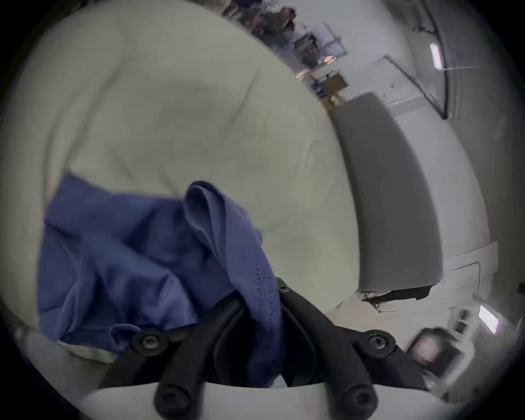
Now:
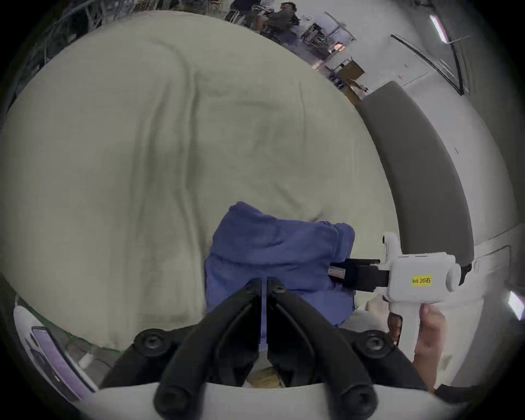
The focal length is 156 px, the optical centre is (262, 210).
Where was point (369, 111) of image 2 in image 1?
[342, 120]
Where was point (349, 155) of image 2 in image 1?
[299, 154]
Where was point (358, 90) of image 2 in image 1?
[337, 100]
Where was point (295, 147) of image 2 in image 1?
[208, 132]
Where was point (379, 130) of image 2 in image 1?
[348, 139]
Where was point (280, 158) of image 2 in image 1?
[178, 142]
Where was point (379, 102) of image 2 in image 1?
[352, 111]
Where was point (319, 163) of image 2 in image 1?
[242, 155]
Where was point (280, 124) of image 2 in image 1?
[198, 106]
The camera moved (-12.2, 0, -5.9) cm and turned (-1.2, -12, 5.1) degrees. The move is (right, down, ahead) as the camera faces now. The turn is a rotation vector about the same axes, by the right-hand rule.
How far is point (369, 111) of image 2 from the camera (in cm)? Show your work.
Same point in image 1: (342, 120)
Lens distortion: too large to triangulate
Depth ≈ 94.2 cm
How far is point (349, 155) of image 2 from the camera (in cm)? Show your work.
Same point in image 1: (299, 154)
Lens distortion: too large to triangulate
Depth ≈ 48.2 cm
